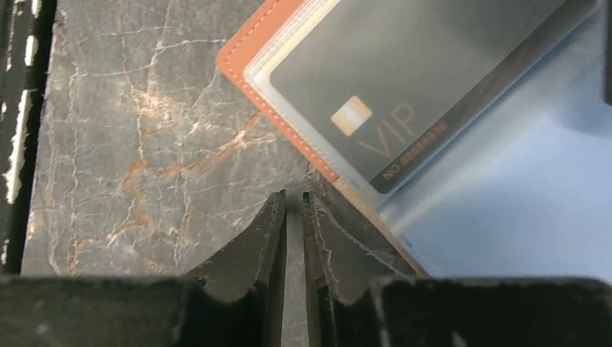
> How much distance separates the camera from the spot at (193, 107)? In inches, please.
The spot at (193, 107) lies at roughly 6.1 inches from the camera.
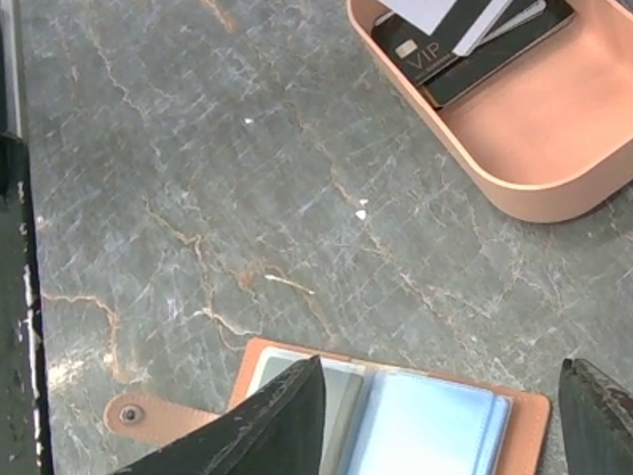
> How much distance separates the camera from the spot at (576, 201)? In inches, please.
The spot at (576, 201) lies at roughly 11.5 inches from the camera.
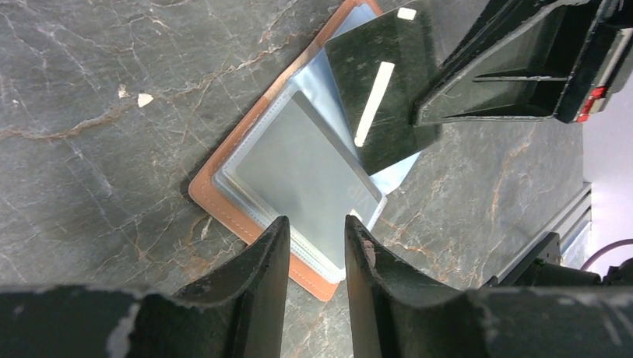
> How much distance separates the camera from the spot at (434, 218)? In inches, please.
The spot at (434, 218) lies at roughly 10.5 inches from the camera.
